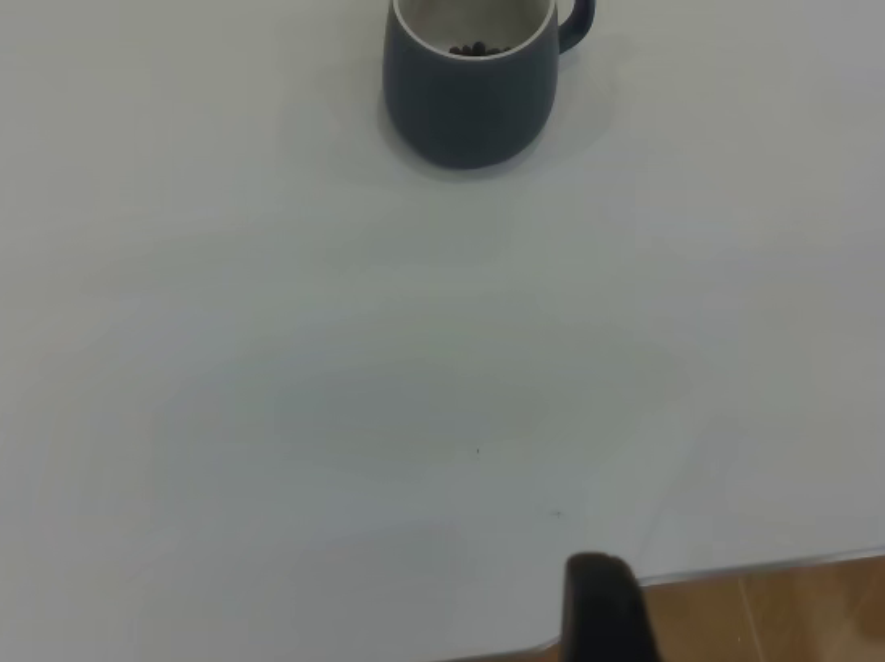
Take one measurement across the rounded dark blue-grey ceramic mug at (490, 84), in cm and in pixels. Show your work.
True size ≈ 9.0 cm
Edges: (384, 84), (555, 84)
Size in pixels = 555 − 384 = 171 px
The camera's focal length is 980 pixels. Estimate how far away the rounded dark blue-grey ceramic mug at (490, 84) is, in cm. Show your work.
Depth = focal length × true size ÷ size in pixels = 980 × 9.0 ÷ 171 = 51.6 cm
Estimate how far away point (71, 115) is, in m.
0.551
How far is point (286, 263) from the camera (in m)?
0.518
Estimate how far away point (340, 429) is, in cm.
48.4
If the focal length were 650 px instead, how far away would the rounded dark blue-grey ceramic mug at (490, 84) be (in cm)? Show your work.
Depth = focal length × true size ÷ size in pixels = 650 × 9.0 ÷ 171 = 34.2 cm
